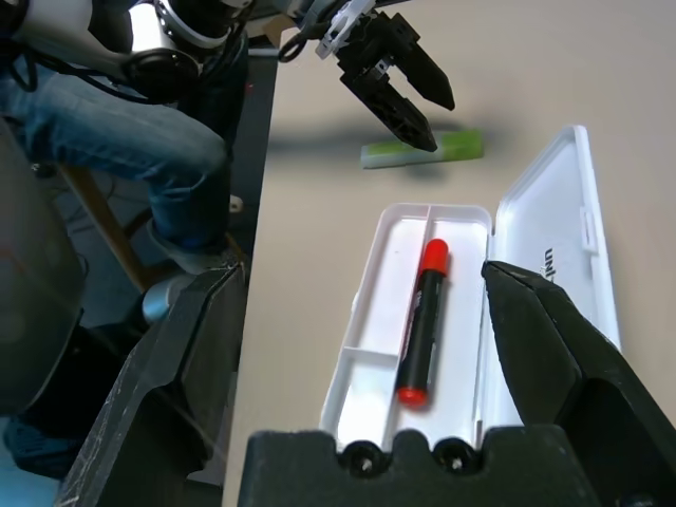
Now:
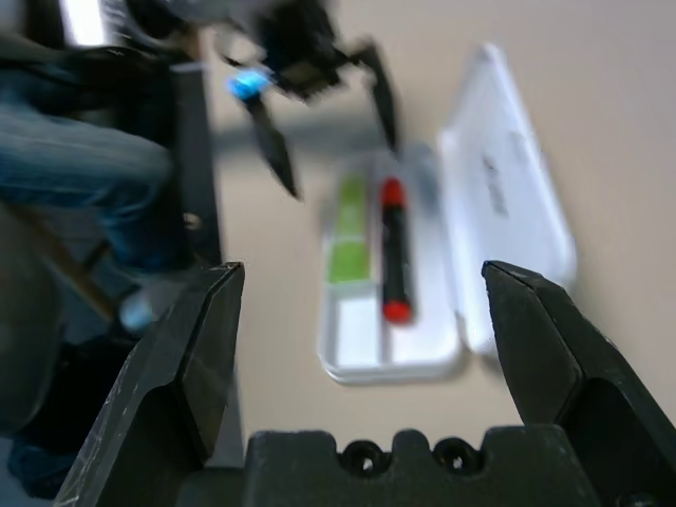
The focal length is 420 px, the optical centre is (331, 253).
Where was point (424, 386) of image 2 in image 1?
hidden
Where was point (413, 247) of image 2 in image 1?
[445, 325]
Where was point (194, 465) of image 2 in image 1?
on the gripper
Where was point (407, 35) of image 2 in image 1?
[490, 80]
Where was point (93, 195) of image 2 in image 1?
[146, 171]
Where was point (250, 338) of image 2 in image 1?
[256, 379]
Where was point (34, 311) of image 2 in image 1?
[54, 302]
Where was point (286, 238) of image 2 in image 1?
[317, 277]
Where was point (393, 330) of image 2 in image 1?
[404, 414]
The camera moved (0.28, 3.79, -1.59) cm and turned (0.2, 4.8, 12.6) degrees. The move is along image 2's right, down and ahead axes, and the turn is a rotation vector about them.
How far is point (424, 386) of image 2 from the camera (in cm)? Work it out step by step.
In image 1: hidden, so can't triangulate
Depth by eye ≈ 24.1 cm
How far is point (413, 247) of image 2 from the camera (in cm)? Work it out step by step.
In image 1: (445, 325)
Lens distortion: small
Without the rotation = (445, 325) rotated by (-0.2, -4.8, -12.6) degrees = (421, 303)
Parallax in y = 303 - 247 = 56 px
Pixels from centre = 303 - 253 = 50 px
Depth = (focal length · move down - pixels from centre · move ahead) / parallax = (420 · 3.79 - 50 · (-1.59)) / 56 = (1591.8 - (-79.5)) / 56 = 1671.3 / 56 = 29.8 cm
